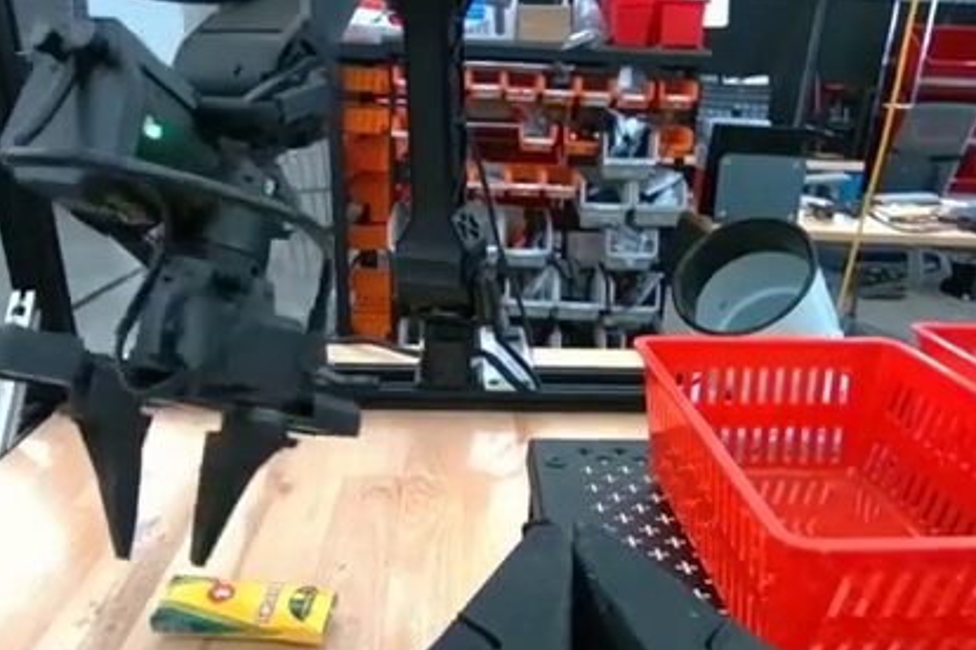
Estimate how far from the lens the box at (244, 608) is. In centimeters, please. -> Around 41.9 cm.
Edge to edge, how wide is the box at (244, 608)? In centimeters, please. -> Approximately 3.3 cm.
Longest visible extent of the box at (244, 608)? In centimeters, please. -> I'd say 9.6 cm.
